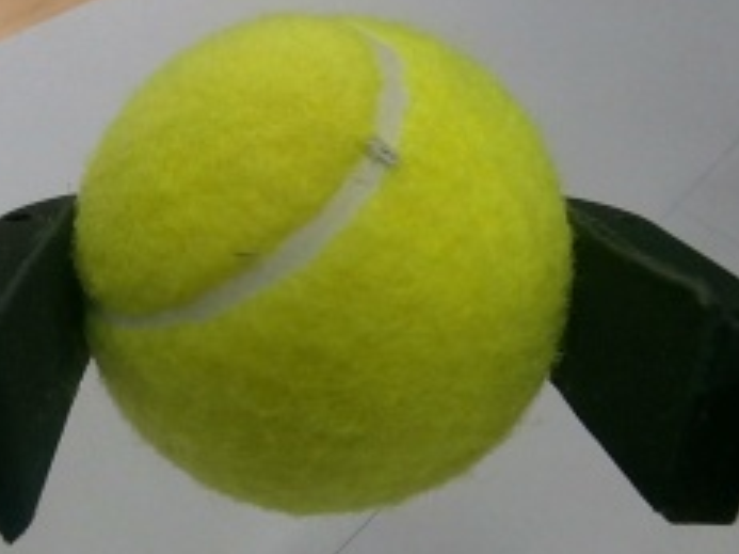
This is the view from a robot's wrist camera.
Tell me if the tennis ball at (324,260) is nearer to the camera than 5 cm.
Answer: No.
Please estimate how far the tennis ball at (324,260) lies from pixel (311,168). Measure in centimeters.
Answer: 1.1
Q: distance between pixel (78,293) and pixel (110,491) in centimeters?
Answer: 13.1
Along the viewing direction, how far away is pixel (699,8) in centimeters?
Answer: 44.8
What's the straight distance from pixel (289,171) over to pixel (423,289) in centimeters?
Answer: 2.0
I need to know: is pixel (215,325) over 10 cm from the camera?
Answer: No.
